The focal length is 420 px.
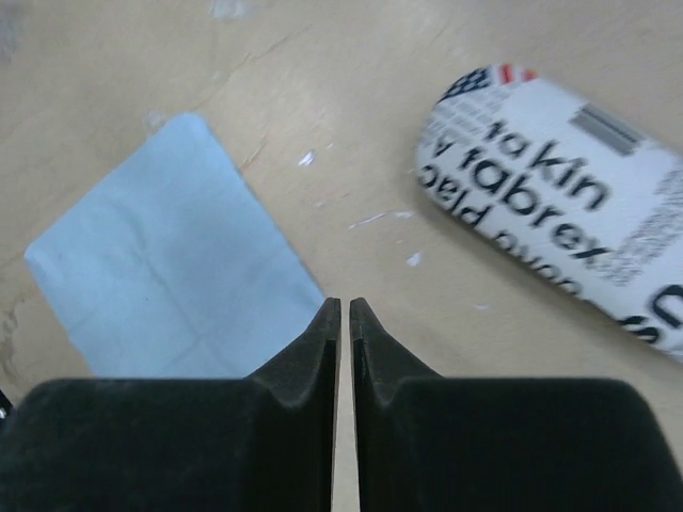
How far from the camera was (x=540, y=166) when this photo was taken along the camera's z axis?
0.499ft

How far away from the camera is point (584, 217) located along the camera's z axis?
5.94 inches

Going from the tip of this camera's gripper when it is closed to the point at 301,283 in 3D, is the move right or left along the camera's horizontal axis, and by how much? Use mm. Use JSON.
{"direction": "left", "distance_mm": 22}

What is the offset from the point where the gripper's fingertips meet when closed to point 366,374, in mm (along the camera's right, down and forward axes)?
(5, 6, -67)

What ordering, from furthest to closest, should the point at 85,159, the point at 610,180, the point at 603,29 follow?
1. the point at 85,159
2. the point at 603,29
3. the point at 610,180

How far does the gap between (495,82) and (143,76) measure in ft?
0.583

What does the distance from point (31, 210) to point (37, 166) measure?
0.082ft

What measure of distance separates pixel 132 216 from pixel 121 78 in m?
0.074

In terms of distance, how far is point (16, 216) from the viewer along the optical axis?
0.237 m

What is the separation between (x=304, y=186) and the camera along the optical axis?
0.206m

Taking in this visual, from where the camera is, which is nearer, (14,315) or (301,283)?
(301,283)

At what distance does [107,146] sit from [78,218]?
0.141 feet

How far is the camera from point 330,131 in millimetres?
203

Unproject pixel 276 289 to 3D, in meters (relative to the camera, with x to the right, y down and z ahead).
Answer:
(-0.036, 0.014, 0.211)

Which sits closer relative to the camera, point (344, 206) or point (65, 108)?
point (344, 206)

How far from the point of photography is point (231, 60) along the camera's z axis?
21.0 cm

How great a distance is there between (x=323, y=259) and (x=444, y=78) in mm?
102

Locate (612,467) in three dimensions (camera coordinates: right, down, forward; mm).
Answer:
(19, 15, 30)

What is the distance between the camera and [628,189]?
146 millimetres

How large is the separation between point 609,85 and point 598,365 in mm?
123

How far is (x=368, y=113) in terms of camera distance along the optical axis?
199 mm

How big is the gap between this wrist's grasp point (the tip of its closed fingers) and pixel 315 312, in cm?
6.1

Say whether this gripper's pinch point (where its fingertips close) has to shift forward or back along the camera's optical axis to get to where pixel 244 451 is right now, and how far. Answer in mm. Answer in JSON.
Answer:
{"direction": "back", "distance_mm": 116}

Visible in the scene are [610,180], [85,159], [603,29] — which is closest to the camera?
[610,180]

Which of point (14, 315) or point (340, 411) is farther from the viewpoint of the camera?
point (14, 315)

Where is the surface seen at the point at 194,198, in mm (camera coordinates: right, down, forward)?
(-80, -32, 217)

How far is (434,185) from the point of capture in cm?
17.0
